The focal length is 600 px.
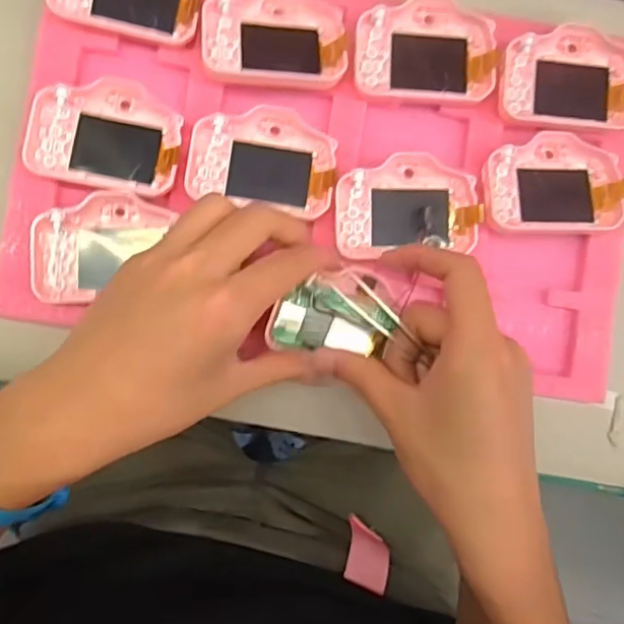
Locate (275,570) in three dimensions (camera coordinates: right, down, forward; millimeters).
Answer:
(-26, 187, 434)

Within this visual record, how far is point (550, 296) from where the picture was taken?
377 millimetres

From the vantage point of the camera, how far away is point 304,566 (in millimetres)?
447

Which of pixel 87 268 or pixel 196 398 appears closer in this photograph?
pixel 196 398

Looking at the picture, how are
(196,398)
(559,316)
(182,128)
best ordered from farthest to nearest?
(559,316) → (182,128) → (196,398)

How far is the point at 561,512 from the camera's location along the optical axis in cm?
114.3

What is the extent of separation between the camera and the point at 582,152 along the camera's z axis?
0.376 metres

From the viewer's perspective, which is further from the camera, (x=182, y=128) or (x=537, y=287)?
(x=537, y=287)

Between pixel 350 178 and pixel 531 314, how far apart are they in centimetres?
14.3

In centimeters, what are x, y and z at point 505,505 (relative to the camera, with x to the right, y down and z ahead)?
(9.4, 9.4, 29.5)

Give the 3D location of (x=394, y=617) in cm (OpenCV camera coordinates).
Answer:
(5.8, 21.5, 42.6)

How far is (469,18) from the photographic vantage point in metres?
0.362

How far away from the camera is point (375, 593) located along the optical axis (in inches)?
17.30

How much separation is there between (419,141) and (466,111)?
1.34 inches

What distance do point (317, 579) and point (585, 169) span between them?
0.334 metres

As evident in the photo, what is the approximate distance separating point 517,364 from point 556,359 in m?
0.099

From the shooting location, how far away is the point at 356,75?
0.356 meters

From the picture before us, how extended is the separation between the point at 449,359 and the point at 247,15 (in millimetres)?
234

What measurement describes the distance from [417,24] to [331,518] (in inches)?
14.67

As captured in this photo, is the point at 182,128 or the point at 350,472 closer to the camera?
the point at 182,128

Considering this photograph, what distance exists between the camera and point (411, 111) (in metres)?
0.372

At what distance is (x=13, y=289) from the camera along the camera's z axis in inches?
13.53

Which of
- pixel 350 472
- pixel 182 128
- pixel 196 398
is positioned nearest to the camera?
pixel 196 398
